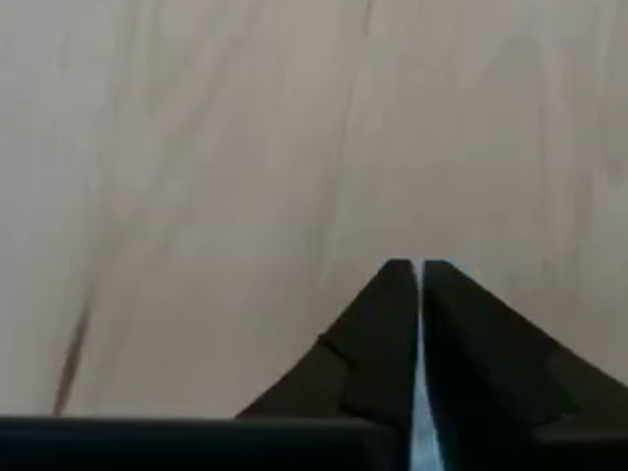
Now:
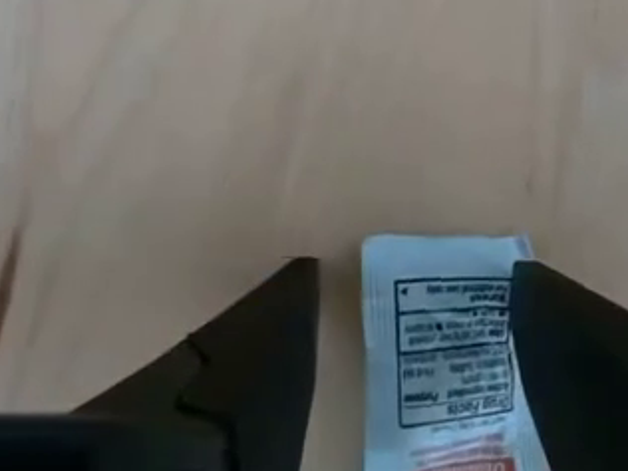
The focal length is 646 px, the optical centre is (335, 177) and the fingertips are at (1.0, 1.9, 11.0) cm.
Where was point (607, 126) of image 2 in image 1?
[616, 218]
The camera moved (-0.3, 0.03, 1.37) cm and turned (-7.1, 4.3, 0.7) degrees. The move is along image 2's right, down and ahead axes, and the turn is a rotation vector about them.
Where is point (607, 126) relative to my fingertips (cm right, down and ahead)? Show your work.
Same point in image 1: (616, 218)
Lens distortion: small
Corrected for the turn = (616, 218) rotated by (7.1, -4.3, -0.7) degrees = (560, 135)
Parallax in x = 560 - 607 = -47 px
Pixels from centre = 560 - 335 = 225 px
Depth = (focal length * move right - pixels from centre * move ahead) / parallax = (646 * (-0.3) - 225 * 1.37) / (-47) = (-193.8 - 308.25) / (-47) = -502.05 / (-47) = 10.7 cm
Right of the camera = (x - centre x) * depth / focal length = (607 - 335) * 10.7 / 646 = 4.5 cm
Down from the camera = (y - centre y) * depth / focal length = (126 - 177) * 10.7 / 646 = -0.8 cm
From the fingertips = (right, down, depth) - fingertips = (4.5, -0.8, 10.7) - (1.0, 1.9, 11.0) = (3.5, -2.7, -0.3) cm
Is that point where the fingertips would close? no
